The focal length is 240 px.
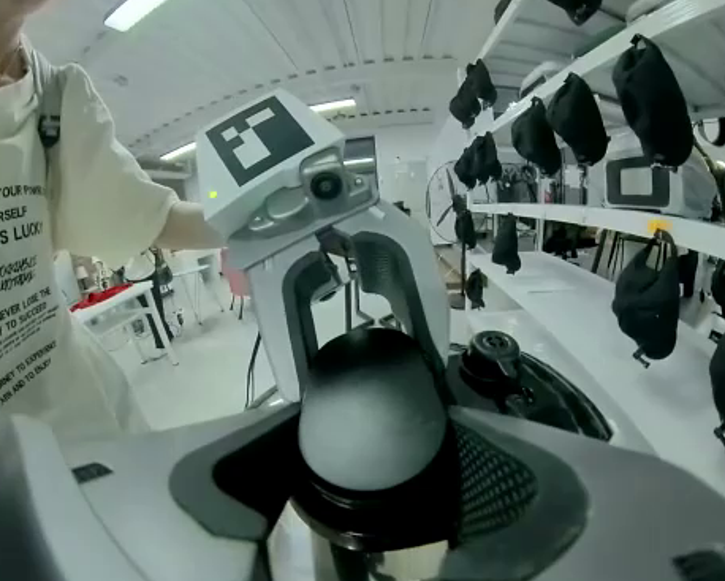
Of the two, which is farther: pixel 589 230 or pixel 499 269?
pixel 589 230

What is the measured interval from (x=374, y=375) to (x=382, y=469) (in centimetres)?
3.6

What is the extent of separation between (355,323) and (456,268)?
1.781m

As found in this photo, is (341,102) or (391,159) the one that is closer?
(341,102)

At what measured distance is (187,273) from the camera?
2638 mm

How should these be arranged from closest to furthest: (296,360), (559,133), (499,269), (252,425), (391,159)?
1. (252,425)
2. (296,360)
3. (559,133)
4. (499,269)
5. (391,159)

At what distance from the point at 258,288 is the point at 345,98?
3.585 meters

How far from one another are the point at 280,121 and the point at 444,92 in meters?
4.373

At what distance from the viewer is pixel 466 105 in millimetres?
1146

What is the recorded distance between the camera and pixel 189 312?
3.160m

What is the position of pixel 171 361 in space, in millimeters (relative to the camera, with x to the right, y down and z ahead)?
(-1788, 655, 1881)

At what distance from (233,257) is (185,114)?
4332 mm

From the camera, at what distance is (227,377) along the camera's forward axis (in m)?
1.706

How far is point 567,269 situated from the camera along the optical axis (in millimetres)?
1119

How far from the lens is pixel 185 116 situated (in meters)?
2.635

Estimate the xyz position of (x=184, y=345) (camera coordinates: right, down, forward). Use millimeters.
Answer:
(-1923, 588, 2242)

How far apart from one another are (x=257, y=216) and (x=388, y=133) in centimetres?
488.6

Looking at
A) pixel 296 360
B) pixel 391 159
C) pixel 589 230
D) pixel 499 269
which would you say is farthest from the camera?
pixel 391 159

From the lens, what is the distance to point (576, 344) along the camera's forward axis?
0.577 metres

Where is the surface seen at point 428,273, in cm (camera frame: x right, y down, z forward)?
(3.7, -1.0, 13.2)

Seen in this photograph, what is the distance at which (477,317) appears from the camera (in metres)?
1.739

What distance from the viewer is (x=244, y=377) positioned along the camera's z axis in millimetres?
1691

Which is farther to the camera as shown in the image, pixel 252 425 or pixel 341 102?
pixel 341 102
